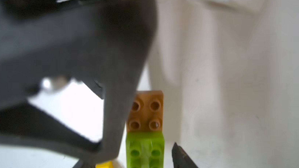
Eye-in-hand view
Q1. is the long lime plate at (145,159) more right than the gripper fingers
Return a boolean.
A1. true

